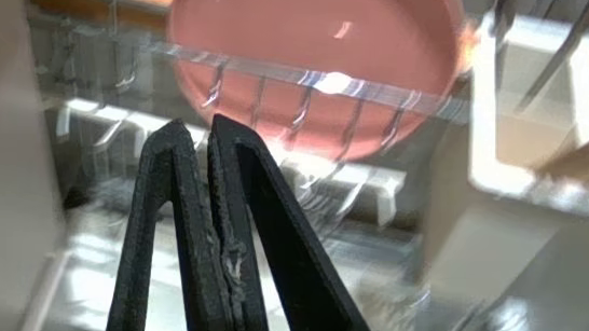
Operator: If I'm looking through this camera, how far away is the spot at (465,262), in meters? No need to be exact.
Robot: Measured from the camera, the spot at (465,262) is 0.58 m away.
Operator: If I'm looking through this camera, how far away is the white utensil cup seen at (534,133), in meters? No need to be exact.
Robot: Measured from the camera, the white utensil cup seen at (534,133) is 0.52 m away.
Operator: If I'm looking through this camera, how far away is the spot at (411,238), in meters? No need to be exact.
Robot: Measured from the camera, the spot at (411,238) is 0.62 m away.
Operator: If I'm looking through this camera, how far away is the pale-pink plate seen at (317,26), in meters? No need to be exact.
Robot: Measured from the camera, the pale-pink plate seen at (317,26) is 0.52 m away.
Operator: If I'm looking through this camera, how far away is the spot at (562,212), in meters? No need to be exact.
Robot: Measured from the camera, the spot at (562,212) is 0.51 m away.
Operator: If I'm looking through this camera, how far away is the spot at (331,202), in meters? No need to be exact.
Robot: Measured from the camera, the spot at (331,202) is 0.63 m away.
